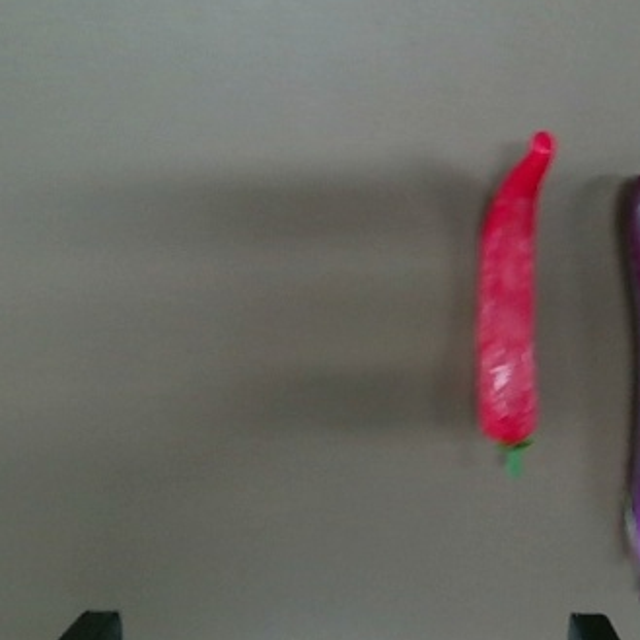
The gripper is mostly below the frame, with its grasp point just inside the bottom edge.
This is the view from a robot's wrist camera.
You're trying to reach the red chili pepper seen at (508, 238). Move left or right?
Right.
How far does the arm still need to advance before the fingertips are even with the red chili pepper?
19.5 centimetres.
